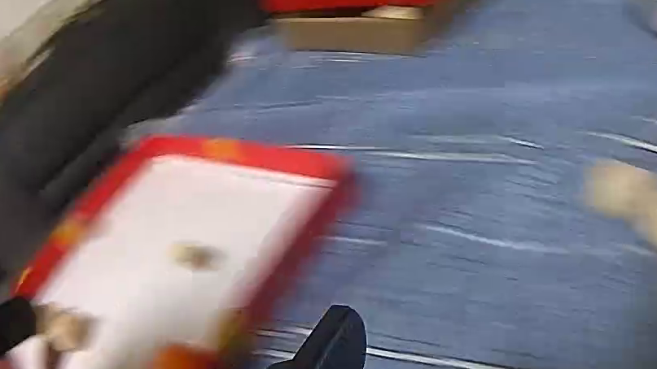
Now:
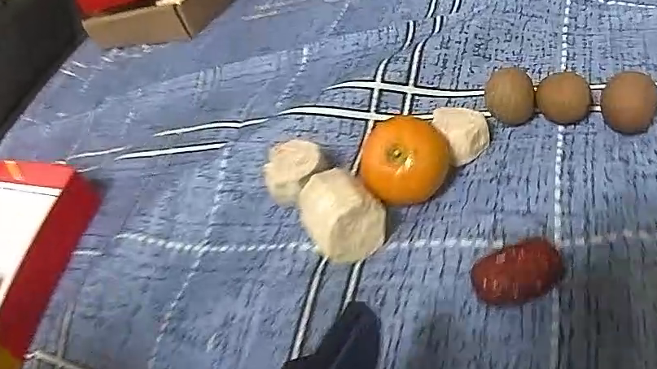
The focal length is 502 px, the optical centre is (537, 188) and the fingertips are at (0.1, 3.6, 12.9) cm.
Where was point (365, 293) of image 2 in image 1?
out of view
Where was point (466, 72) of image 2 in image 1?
out of view
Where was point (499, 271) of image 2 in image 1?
out of view
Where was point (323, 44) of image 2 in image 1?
[591, 83]
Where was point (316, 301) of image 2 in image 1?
out of view
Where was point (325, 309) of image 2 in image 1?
out of view
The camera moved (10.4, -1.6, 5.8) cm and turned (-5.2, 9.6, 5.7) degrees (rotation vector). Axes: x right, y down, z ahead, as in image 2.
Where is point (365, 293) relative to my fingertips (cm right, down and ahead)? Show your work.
Same point in image 1: out of view, so can't triangulate
Depth ≈ 16.4 cm
Right of the camera ≈ -5.9 cm
Down from the camera ≈ 3.7 cm
Offset = (right, down, depth) - fingertips = (-5.9, 3.7, 16.4) - (0.1, 3.6, 12.9) = (-6.0, 0.1, 3.5) cm
Would closing now pinch that exact spot? no
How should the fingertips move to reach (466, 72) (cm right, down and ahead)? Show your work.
Same point in image 1: out of view, so can't triangulate
Depth ≈ 23.8 cm
Right of the camera ≈ -3.5 cm
Down from the camera ≈ -5.6 cm
Offset = (right, down, depth) - fingertips = (-3.5, -5.6, 23.8) - (0.1, 3.6, 12.9) = (-3.6, -9.2, 10.9) cm
Would closing now pinch that exact spot? no
